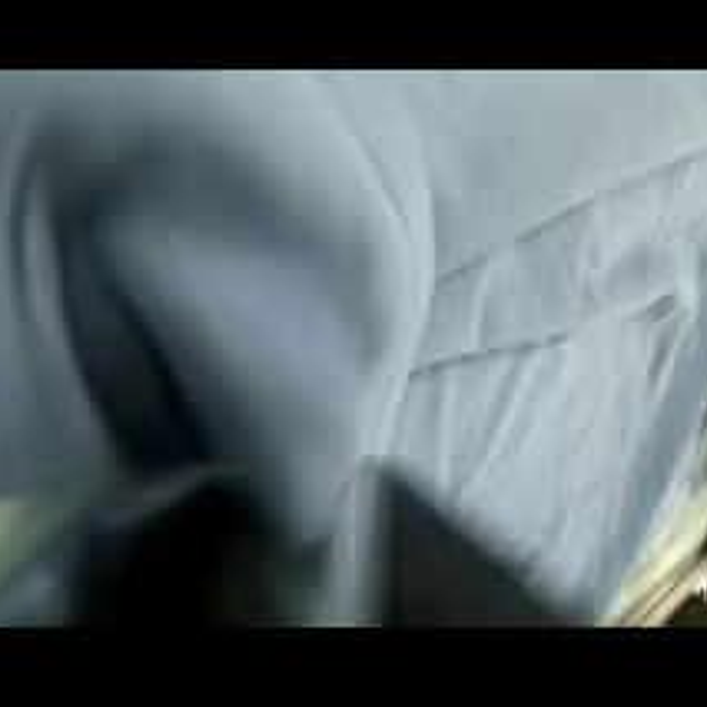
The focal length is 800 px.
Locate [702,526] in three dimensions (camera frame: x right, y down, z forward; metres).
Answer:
(0.289, 0.144, 0.670)

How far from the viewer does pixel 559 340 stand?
1.137ft

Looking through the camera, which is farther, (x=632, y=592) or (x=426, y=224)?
(x=632, y=592)

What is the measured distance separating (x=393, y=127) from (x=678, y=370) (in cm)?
32.4

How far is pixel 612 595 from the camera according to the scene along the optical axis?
0.549 m

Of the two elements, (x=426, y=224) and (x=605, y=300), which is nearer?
(x=426, y=224)

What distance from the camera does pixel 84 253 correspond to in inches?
6.49

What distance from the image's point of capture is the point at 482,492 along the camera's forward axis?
1.133 feet

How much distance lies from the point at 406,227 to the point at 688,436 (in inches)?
15.03

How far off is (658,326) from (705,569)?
16.08 inches

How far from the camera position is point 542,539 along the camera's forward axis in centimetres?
41.7

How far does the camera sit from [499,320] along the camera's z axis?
302 millimetres

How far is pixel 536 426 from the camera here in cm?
36.1

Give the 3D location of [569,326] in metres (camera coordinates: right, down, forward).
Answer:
(0.094, -0.012, 0.349)

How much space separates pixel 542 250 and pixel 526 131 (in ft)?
0.176

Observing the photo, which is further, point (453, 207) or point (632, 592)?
point (632, 592)

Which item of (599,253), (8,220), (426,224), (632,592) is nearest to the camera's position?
(8,220)

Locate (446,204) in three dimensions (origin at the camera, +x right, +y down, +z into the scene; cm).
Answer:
(2.9, -4.7, 25.3)

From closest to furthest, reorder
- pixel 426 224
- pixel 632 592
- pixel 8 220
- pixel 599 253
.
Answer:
pixel 8 220 → pixel 426 224 → pixel 599 253 → pixel 632 592

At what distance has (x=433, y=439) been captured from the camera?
0.297 m

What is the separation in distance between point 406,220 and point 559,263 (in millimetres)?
107

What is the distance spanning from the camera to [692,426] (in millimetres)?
541

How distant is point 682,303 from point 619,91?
0.172 m
